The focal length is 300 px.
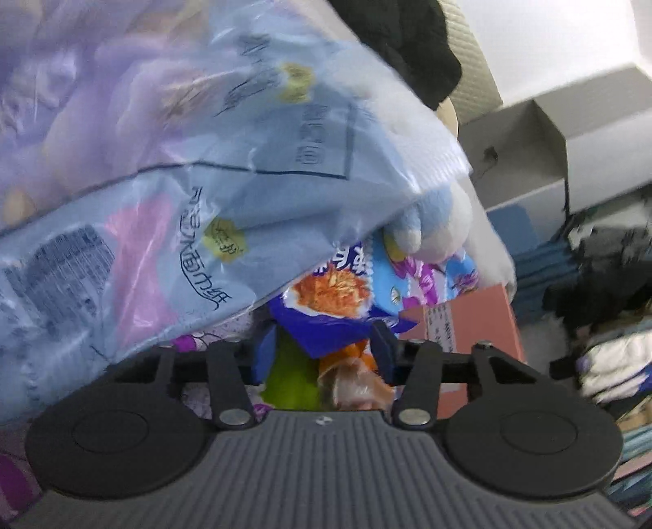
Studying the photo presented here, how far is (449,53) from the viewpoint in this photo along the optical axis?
580 millimetres

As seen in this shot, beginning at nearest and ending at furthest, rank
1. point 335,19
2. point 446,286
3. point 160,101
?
point 160,101 < point 335,19 < point 446,286

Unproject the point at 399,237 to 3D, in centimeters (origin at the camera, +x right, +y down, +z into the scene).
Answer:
(7.1, -1.8, 28.7)

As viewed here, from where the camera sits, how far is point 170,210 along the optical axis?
0.117 meters

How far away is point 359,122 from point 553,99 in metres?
2.163

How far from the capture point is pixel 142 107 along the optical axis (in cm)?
8.6

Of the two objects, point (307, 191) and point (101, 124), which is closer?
point (101, 124)

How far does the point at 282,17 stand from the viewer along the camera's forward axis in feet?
0.705

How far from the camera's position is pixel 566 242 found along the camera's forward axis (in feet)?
6.358

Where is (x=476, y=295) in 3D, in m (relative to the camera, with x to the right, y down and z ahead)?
(0.146, 0.038, 0.268)

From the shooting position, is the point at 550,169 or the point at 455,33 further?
the point at 550,169

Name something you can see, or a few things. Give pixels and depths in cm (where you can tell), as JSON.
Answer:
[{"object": "large light-blue tissue pack", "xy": [163, 183], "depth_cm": 11.5}, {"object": "blue snack packet", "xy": [326, 322]}]

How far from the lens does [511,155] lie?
1.874 metres

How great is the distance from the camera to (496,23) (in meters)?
1.185

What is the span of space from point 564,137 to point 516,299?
137.7cm

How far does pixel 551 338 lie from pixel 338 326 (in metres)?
2.592

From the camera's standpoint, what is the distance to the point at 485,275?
0.767 metres
